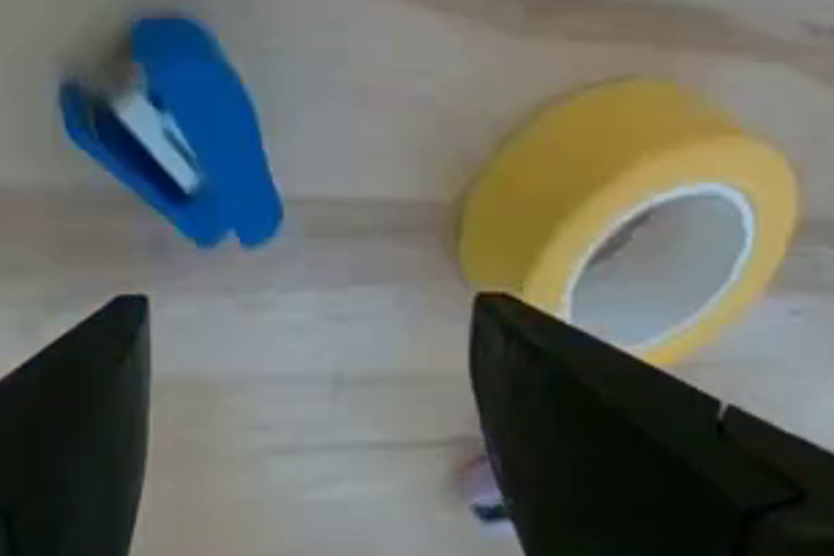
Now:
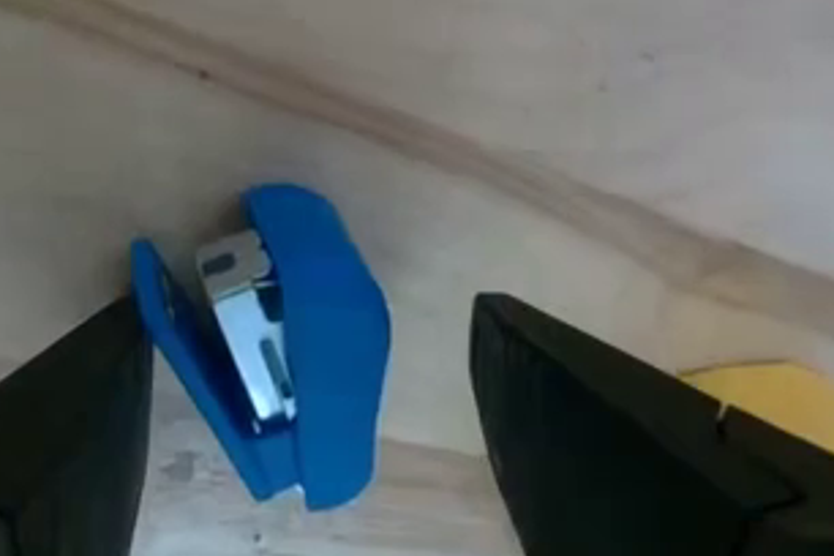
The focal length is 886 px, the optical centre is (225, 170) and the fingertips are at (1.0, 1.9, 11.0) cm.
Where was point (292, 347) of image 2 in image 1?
[186, 132]
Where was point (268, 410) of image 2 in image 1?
[187, 180]
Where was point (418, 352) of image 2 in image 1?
[299, 120]
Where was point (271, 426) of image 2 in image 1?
[192, 191]
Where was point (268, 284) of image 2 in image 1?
[151, 89]
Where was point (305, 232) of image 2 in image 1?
[177, 50]
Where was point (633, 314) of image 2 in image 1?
[483, 61]
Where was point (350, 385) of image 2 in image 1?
[239, 152]
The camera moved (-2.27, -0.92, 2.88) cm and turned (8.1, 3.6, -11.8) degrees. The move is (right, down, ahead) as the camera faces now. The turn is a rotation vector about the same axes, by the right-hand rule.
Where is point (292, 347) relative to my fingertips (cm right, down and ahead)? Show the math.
Match in image 1: (186, 132)
Lens distortion: small
Corrected for the turn = (186, 132) rotated by (-8.1, -3.6, 11.8) degrees = (126, 244)
Disparity in x = 126 - 292 = -166 px
Pixels from centre = 126 - 225 = -99 px
Depth = (focal length · move right - pixels from centre · move ahead) / disparity = (886 · (-2.27) - (-99) · 2.88) / (-166) = (-2011.22 - (-285.12)) / (-166) = -1726.1 / (-166) = 10.4 cm
Right of the camera = (x - centre x) · depth / focal length = (292 - 225) · 10.4 / 886 = 0.8 cm
Down from the camera = (y - centre y) · depth / focal length = (347 - 170) · 10.4 / 886 = 2.1 cm
Offset = (right, down, depth) - fingertips = (0.8, 2.1, 10.4) - (1.0, 1.9, 11.0) = (-0.2, 0.2, -0.6) cm
Would the fingertips close on that exact spot? yes
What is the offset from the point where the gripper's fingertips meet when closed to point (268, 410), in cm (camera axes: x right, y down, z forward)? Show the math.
Match in image 1: (187, 180)
Lens distortion: small
Corrected for the turn = (187, 180) rotated by (-8.1, -3.6, 11.8) degrees = (116, 292)
Disparity in x = 116 - 268 = -152 px
Pixels from centre = 116 - 225 = -109 px
Depth = (focal length · move right - pixels from centre · move ahead) / disparity = (886 · (-2.27) - (-109) · 2.88) / (-152) = (-2011.22 - (-313.92)) / (-152) = -1697.3 / (-152) = 11.2 cm
Right of the camera = (x - centre x) · depth / focal length = (268 - 225) · 11.2 / 886 = 0.5 cm
Down from the camera = (y - centre y) · depth / focal length = (410 - 170) · 11.2 / 886 = 3.0 cm
Offset = (right, down, depth) - fingertips = (0.5, 3.0, 11.2) - (1.0, 1.9, 11.0) = (-0.5, 1.1, 0.2) cm
Would the fingertips close on that exact spot? maybe
